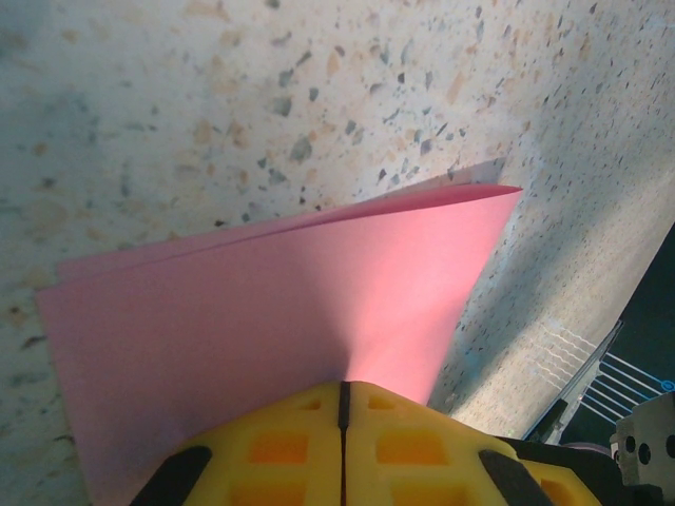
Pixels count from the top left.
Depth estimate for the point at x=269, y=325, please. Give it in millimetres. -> 67mm
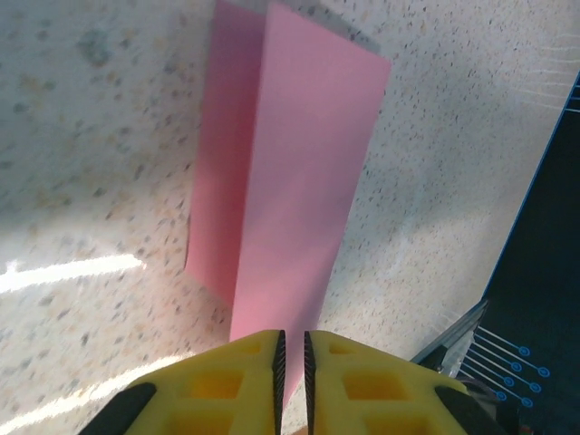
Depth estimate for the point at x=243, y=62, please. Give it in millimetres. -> 126mm
